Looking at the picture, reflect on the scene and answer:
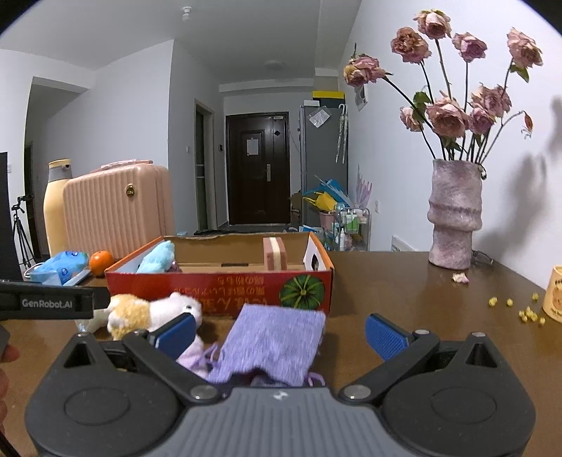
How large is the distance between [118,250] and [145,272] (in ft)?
0.89

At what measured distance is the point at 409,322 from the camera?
1.043 ft

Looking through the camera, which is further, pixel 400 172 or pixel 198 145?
pixel 198 145

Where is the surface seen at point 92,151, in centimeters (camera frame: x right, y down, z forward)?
(-240.4, -129.4, 248.8)

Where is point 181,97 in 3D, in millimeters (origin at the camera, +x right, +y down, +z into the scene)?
(-1234, -1906, 2619)

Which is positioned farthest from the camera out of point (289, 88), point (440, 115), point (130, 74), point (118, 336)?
point (289, 88)

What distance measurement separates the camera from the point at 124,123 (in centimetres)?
239.5

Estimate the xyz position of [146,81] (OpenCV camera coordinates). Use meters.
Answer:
(-1.572, -1.994, 2.243)

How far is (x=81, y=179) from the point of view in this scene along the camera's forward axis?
49.3cm

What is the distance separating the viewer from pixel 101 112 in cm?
234.2

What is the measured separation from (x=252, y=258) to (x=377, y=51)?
69.98 inches

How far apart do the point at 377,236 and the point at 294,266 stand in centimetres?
147.2

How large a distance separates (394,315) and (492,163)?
1.935 feet

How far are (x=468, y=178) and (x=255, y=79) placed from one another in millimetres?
4592

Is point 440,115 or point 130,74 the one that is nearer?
point 440,115

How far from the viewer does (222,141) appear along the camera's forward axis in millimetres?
4419

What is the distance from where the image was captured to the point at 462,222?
45.0cm

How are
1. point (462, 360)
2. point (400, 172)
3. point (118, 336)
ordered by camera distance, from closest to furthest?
point (462, 360) < point (118, 336) < point (400, 172)

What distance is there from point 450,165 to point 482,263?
0.26 m

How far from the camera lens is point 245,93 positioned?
417.4 cm

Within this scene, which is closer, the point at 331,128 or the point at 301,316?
the point at 301,316

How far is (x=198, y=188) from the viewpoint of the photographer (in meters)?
3.67

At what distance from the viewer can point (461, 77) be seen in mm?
570
